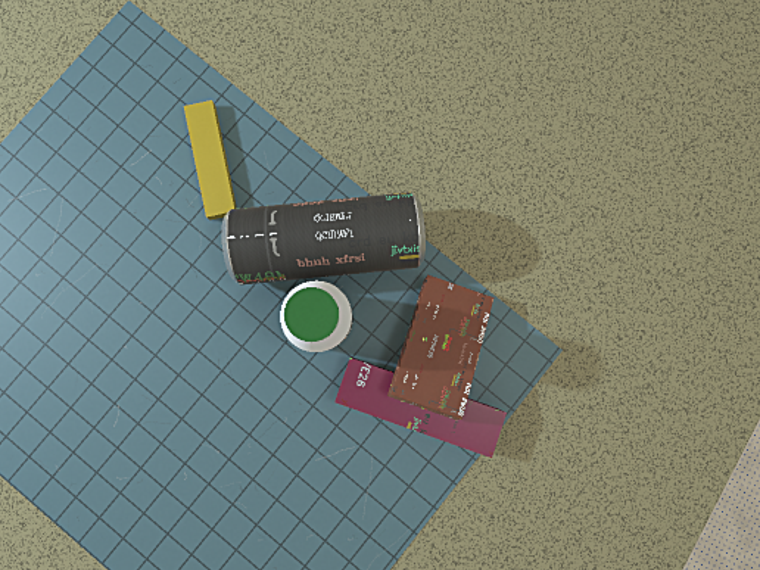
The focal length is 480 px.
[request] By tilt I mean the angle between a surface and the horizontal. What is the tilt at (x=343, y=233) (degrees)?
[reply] 6°
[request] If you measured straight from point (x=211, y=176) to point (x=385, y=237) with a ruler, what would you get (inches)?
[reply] 5.7 inches
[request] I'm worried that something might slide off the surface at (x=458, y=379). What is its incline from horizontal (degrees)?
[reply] 14°
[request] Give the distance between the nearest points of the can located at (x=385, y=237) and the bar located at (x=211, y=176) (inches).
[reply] 0.4 inches
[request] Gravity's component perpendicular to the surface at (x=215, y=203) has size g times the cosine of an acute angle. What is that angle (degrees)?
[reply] 0°
